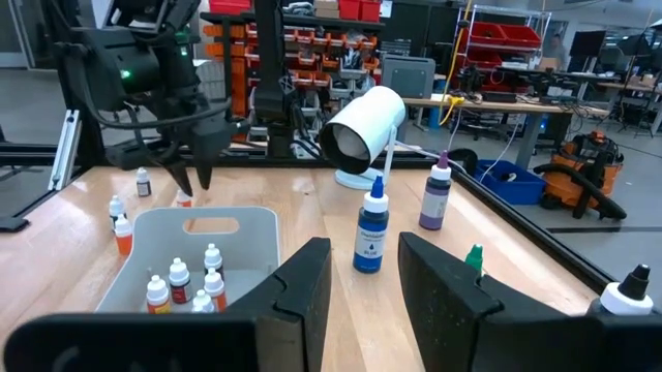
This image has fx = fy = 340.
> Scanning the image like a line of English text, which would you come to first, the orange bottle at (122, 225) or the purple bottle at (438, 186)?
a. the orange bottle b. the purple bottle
a
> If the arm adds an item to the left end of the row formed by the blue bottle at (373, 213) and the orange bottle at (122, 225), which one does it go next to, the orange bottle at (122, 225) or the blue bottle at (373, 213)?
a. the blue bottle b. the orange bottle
b
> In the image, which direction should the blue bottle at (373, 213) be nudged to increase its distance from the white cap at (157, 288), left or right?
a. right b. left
a
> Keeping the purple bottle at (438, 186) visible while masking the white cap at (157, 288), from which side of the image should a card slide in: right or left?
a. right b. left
b
